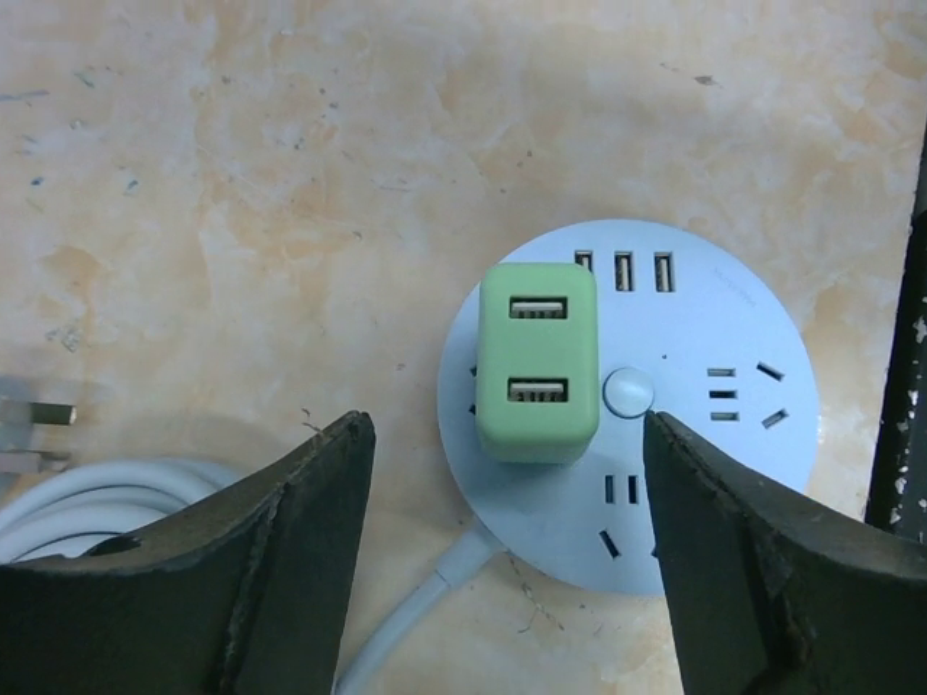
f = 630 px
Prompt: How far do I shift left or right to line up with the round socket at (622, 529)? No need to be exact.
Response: 3cm to the right.

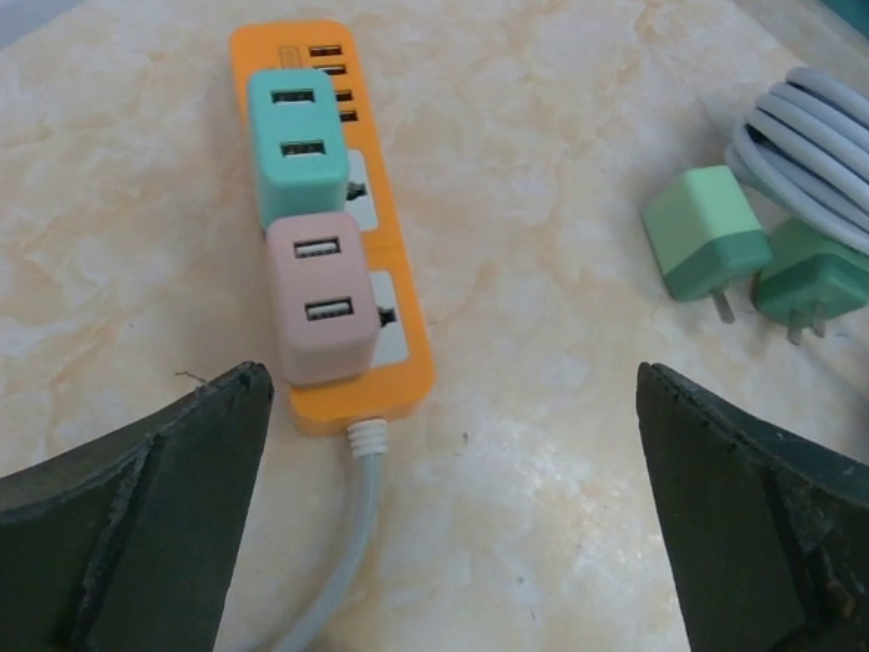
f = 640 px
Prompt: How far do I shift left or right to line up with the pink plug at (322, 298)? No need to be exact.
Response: 3cm to the left.

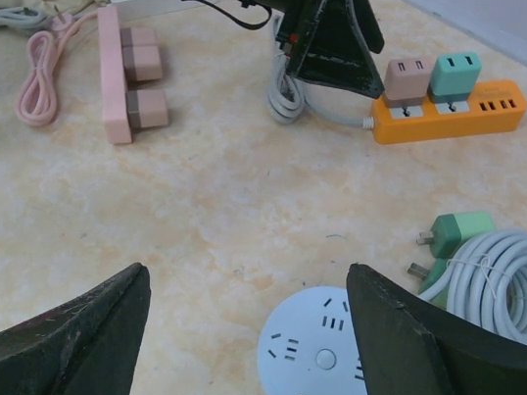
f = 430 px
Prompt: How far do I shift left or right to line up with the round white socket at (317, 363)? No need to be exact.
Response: 4cm to the right.

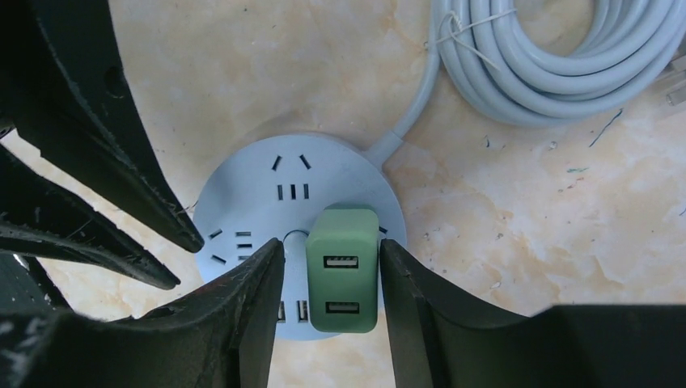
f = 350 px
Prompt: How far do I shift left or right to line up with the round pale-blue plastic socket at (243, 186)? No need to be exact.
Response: 4cm to the left.

